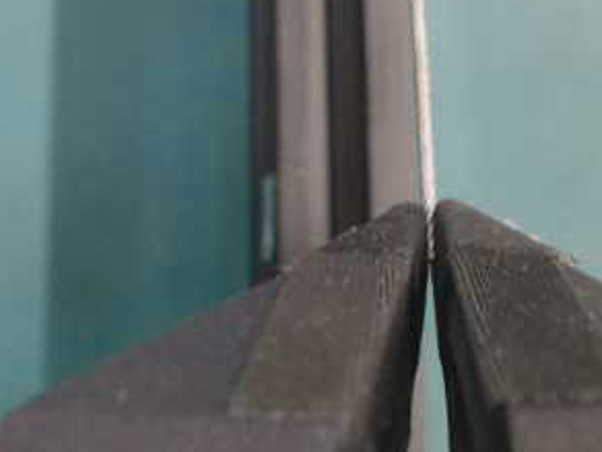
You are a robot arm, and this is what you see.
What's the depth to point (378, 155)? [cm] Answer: 17.7
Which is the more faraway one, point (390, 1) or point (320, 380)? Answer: point (390, 1)
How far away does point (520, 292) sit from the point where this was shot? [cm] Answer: 12.6
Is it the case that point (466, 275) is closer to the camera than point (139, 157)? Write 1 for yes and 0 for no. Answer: 1
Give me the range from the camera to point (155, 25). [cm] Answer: 21.3
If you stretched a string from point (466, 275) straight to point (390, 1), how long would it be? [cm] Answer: 5.9
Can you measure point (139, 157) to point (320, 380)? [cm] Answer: 11.0
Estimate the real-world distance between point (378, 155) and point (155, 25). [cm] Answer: 5.4
